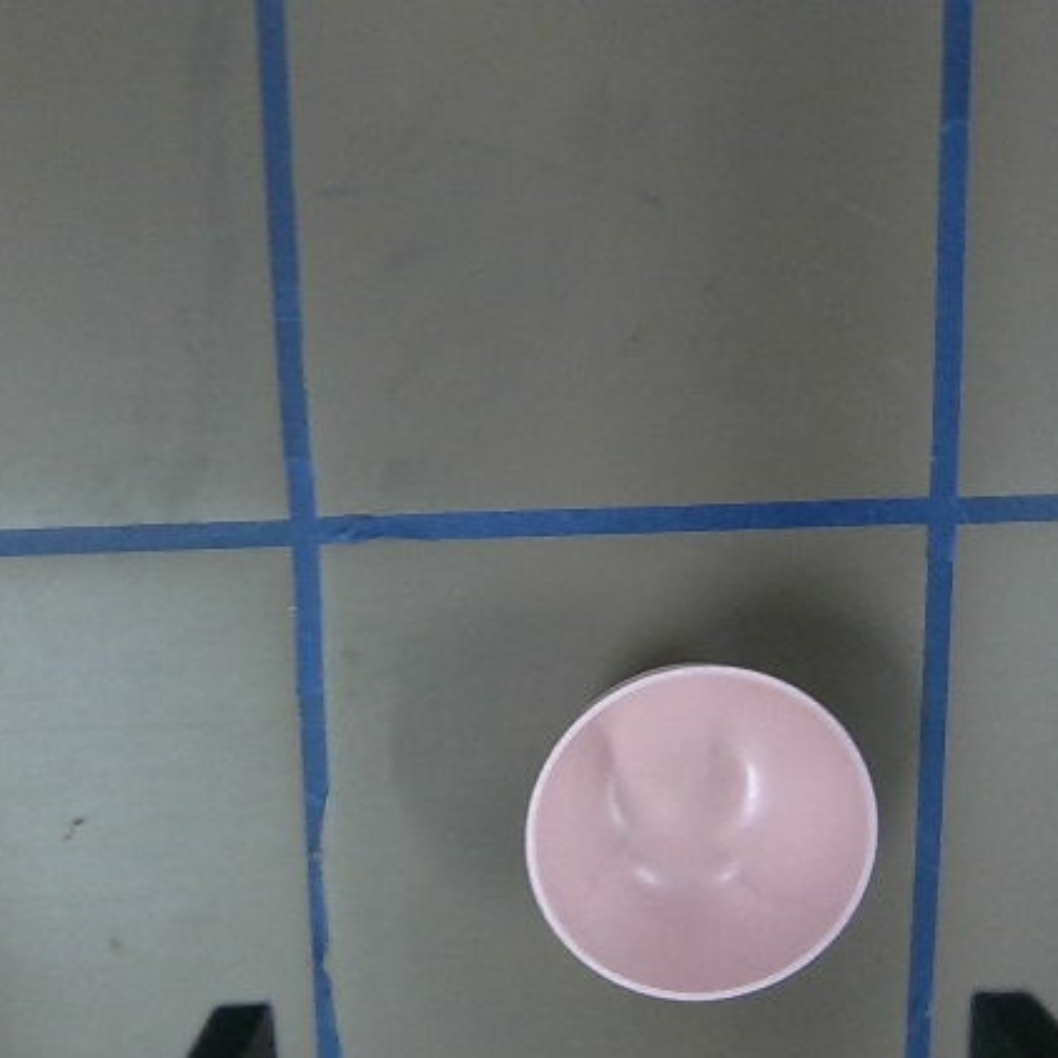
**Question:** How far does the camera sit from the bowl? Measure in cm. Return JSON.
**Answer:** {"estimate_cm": 44.6}

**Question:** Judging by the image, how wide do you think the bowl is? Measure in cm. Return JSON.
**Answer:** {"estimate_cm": 11.9}

